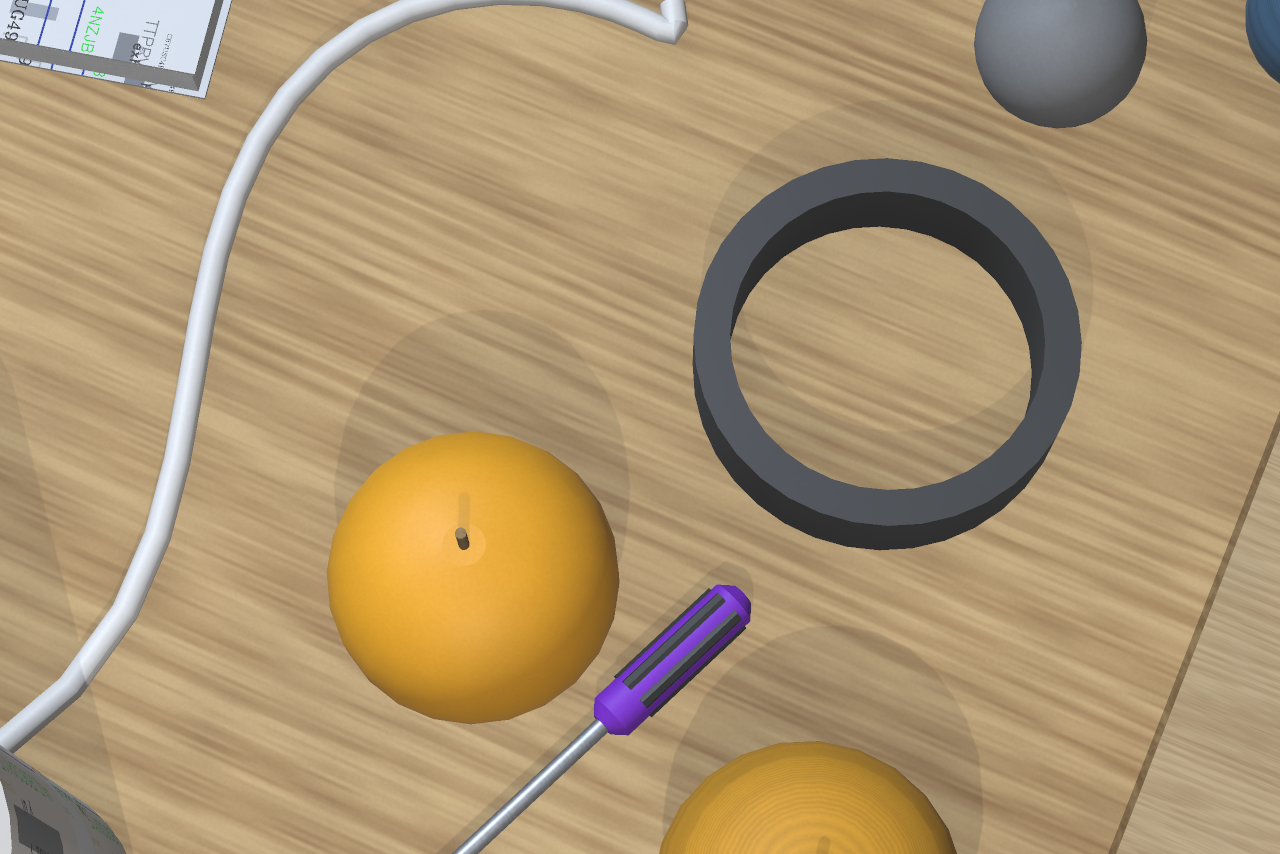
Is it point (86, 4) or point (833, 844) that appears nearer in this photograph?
point (833, 844)

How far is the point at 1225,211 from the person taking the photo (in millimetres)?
660

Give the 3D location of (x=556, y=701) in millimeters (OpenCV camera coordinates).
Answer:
(-20, 66, 625)

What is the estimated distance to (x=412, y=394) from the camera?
2.125 ft

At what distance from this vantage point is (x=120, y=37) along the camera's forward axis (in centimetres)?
65.9

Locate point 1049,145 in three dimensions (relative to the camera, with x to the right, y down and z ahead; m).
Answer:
(0.105, -0.072, 0.665)

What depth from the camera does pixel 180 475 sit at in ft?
2.09

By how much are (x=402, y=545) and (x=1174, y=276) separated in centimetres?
21.4

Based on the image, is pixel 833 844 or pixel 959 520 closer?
pixel 833 844

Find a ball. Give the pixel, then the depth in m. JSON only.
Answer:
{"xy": [1060, 57], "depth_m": 0.630}

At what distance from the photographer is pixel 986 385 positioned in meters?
0.65

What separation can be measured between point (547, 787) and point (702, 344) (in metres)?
0.11

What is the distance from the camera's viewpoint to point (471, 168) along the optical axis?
66.5cm

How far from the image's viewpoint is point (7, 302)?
25.81 inches

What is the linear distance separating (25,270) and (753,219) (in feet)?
0.61

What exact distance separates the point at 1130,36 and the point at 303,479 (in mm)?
231

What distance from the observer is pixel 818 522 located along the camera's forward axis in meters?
0.62
